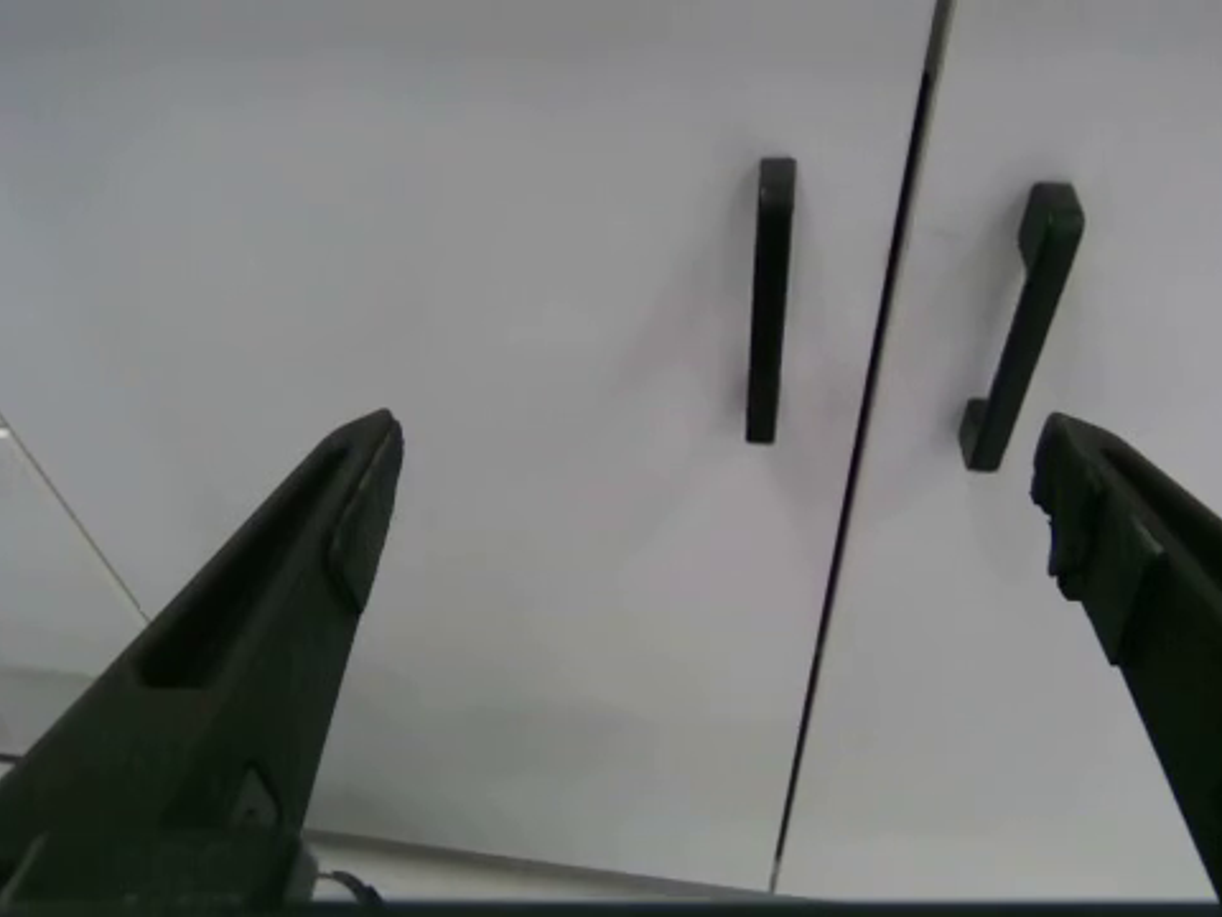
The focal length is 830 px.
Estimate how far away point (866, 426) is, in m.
0.31
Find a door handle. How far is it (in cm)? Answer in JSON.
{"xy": [1052, 220], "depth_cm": 23.2}
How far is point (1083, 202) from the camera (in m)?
0.25
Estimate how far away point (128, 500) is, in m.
0.41
